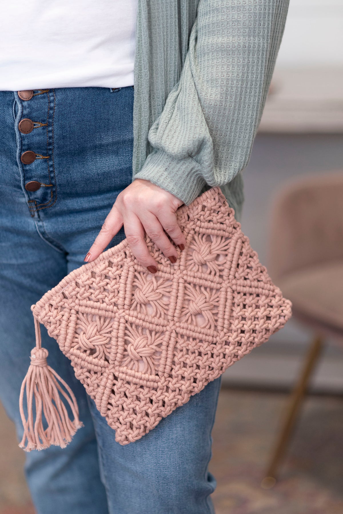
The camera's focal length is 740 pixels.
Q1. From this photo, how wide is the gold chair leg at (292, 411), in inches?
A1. 1.1

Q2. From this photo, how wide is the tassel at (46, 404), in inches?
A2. 3.0

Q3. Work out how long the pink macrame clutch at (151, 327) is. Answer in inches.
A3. 14.1

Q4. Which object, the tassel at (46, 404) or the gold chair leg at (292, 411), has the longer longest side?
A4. gold chair leg

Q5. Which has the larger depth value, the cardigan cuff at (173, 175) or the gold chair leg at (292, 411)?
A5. gold chair leg

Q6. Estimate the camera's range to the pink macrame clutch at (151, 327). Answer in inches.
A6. 36.0

